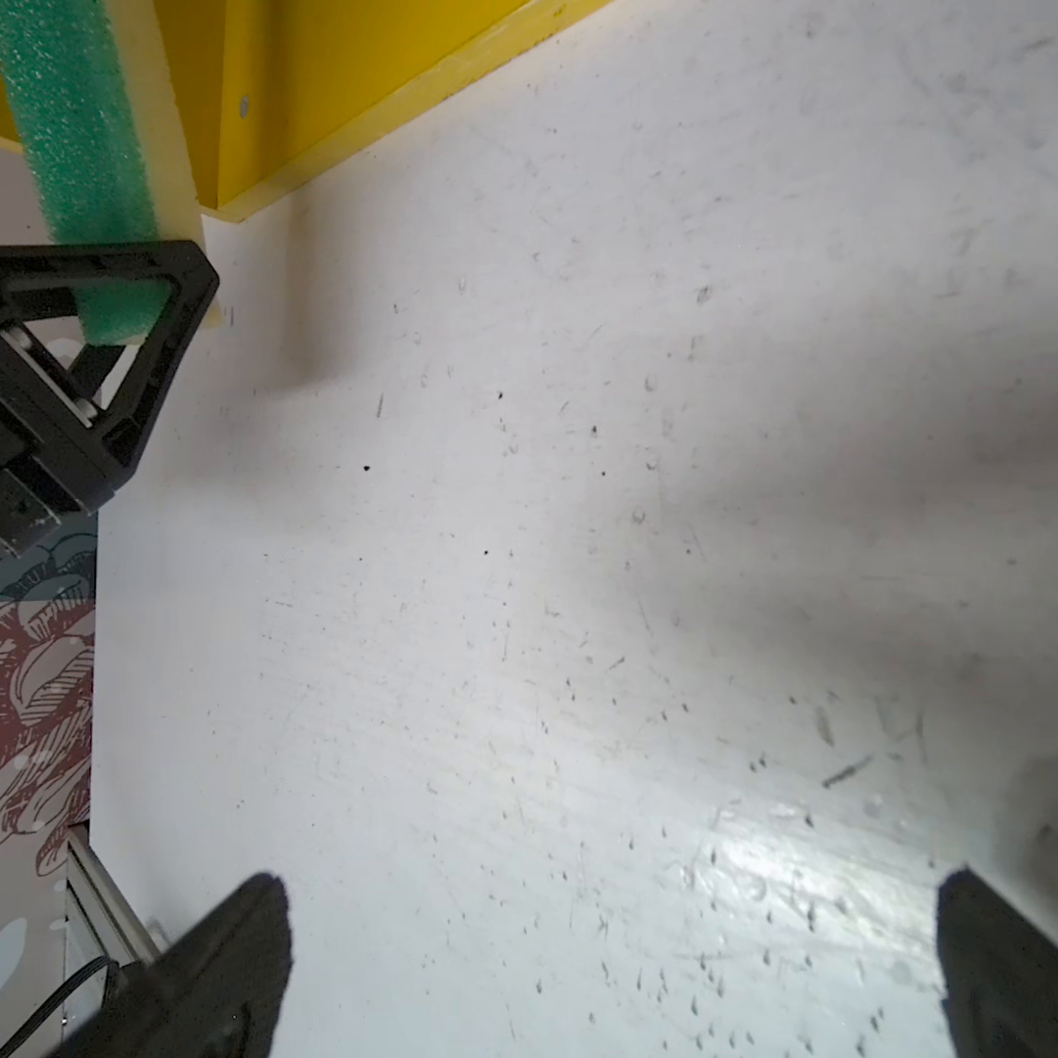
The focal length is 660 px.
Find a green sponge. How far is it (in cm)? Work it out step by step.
Pixel: (65, 6)
Opposite edges: (14, 118), (169, 79)
Size in the image = √((169 − 14)² + (118 − 79)²) = 160 px
Actual size ≈ 4.8 cm
Depth = focal length × actual size / size in the image = 660 × 4.8 / 160 = 19.8 cm
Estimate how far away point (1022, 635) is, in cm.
10.4
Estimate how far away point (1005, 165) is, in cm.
10.7
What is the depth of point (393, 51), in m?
0.212
